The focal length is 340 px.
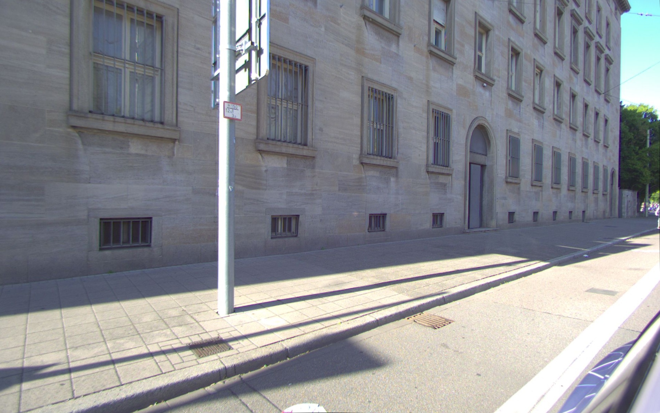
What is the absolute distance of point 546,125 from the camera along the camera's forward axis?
19.6m

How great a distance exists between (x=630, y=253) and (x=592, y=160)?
20018 mm

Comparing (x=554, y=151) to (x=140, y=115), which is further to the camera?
(x=554, y=151)

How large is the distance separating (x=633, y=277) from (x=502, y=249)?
3033 millimetres

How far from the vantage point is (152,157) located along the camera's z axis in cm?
626

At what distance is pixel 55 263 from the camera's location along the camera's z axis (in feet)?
17.6

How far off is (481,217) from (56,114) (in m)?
14.9

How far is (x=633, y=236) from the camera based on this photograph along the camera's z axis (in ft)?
51.3

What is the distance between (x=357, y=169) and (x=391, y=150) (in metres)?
1.69

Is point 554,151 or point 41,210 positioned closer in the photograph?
point 41,210

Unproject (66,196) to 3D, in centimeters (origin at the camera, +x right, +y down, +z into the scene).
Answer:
(-414, -9, 545)

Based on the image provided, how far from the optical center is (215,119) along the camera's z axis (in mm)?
6893

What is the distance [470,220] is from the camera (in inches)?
551

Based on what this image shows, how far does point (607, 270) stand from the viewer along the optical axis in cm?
780

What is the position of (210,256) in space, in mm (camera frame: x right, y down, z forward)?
(-2341, 1058, 6961)

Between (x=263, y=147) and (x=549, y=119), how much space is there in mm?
19145

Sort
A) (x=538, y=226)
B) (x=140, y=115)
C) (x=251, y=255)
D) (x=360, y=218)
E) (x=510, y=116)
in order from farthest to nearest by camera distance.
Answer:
(x=538, y=226) → (x=510, y=116) → (x=360, y=218) → (x=251, y=255) → (x=140, y=115)

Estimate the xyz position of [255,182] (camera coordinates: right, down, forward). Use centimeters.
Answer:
(-157, -44, 764)

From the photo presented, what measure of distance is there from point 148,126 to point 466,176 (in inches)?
459

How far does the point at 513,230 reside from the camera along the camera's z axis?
15.5 metres

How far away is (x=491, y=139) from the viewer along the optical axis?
15389 millimetres

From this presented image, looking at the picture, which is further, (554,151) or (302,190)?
(554,151)

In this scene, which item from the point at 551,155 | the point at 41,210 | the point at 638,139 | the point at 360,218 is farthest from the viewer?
the point at 638,139
